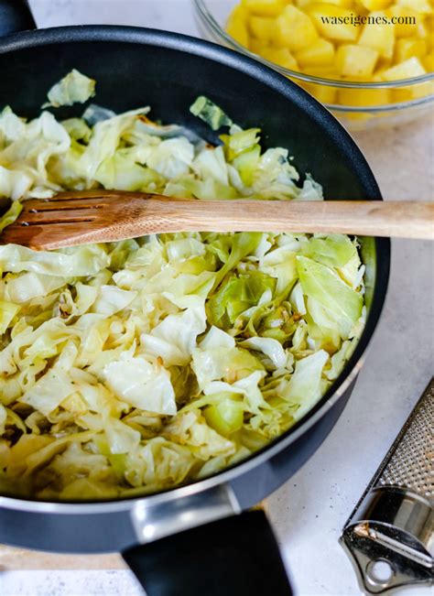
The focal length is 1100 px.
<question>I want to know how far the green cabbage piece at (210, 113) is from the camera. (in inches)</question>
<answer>~30 inches</answer>
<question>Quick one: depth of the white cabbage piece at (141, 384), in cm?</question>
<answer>~66 centimeters</answer>
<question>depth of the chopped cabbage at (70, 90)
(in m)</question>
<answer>~0.76 meters</answer>
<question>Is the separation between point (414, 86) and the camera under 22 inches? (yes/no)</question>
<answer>no</answer>
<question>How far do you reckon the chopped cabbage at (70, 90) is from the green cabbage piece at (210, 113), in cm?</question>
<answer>~10 centimeters</answer>
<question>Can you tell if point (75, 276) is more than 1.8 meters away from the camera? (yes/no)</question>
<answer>no</answer>
